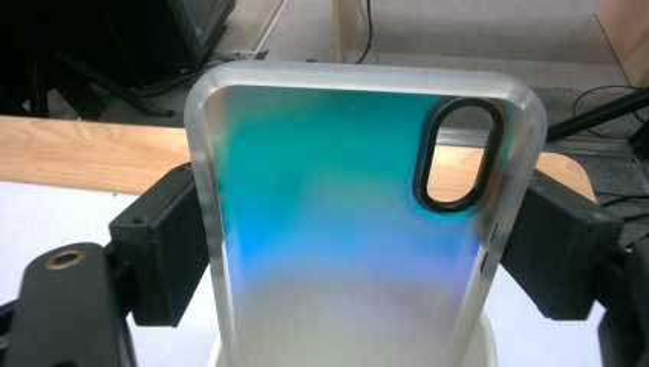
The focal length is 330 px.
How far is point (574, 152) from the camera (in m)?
1.206
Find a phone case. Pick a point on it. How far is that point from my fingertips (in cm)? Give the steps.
Where the fingertips would meet: pixel (350, 202), depth ~ 11.2 cm
Phone case: pixel (354, 260), depth ~ 9.2 cm
Ahead = object depth - fingertip depth = 9.2 - 11.2 = -2.0 cm
Right of the fingertips ~ 0.0 cm
Down from the fingertips ~ 1.5 cm
Distance = sqrt(ahead**2 + right**2 + down**2) = sqrt((-2.0)**2 + 0.0**2 + 1.5**2) = 2.5 cm
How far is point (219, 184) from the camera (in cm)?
8.2
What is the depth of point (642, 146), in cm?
117.3
